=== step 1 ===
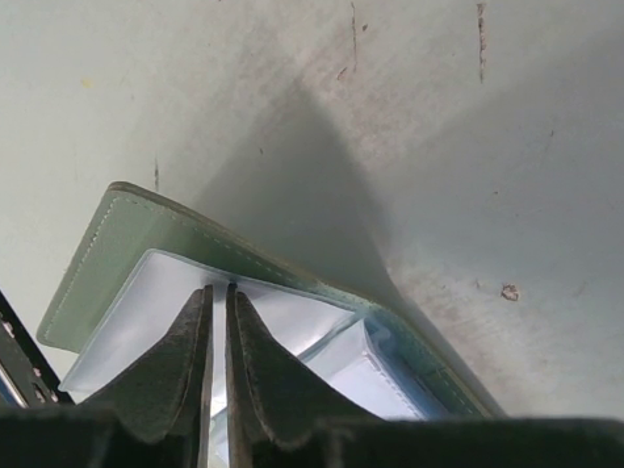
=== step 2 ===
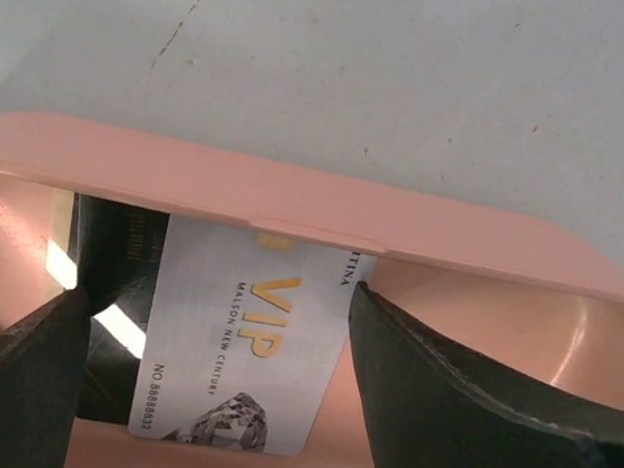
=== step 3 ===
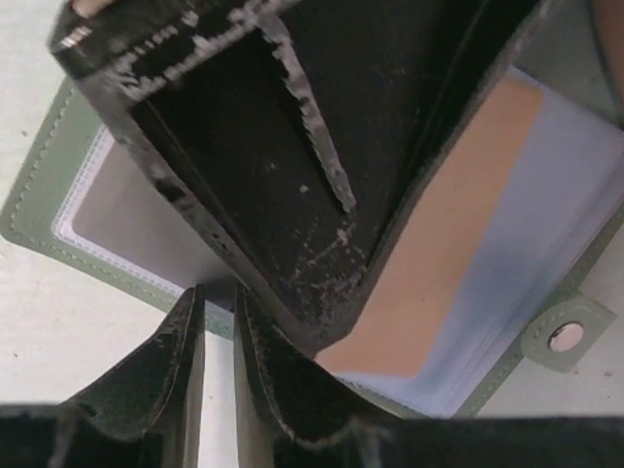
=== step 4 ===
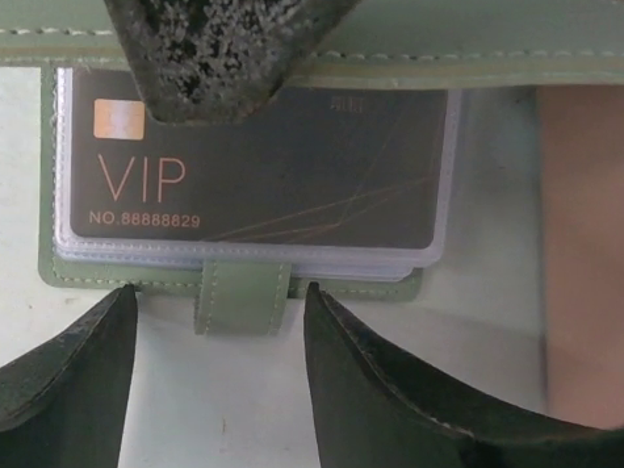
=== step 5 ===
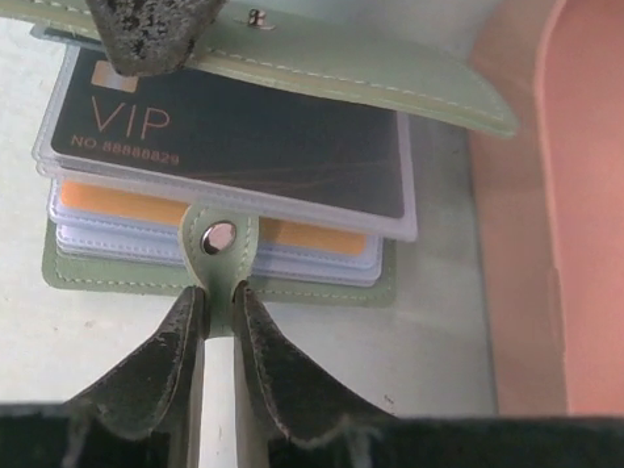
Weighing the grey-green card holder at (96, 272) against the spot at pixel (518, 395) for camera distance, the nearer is the grey-green card holder at (96, 272).
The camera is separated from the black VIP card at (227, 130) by 5.2 inches.
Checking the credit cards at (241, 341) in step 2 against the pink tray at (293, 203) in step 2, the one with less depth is the pink tray.
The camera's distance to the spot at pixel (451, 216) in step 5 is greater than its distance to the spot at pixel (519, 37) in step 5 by 1.7 inches.
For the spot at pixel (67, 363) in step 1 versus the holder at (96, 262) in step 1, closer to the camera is the holder at (96, 262) in step 1.
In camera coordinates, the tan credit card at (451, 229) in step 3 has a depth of 6.3 inches.
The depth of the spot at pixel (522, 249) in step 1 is 5.3 inches.
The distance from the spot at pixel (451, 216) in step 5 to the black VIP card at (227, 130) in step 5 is 3.8 inches.
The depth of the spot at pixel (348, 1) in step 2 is 4.9 inches.
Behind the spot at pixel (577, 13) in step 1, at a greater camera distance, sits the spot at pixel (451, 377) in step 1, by 1.7 inches.
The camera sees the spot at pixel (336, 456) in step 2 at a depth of 7.0 inches.
